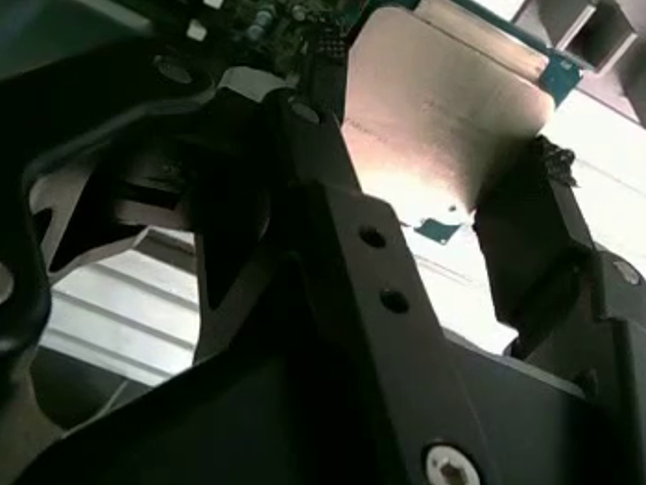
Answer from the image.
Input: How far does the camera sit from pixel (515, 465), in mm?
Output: Its depth is about 76 millimeters.
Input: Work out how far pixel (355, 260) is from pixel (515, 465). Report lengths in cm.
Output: Approximately 2.7 centimeters.
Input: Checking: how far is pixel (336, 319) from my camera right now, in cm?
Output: The depth is 7.6 centimeters.
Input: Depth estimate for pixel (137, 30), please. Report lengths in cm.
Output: 37.4 centimeters from the camera.
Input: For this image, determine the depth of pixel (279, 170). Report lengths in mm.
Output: About 97 millimeters.
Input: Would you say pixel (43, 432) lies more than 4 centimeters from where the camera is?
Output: yes
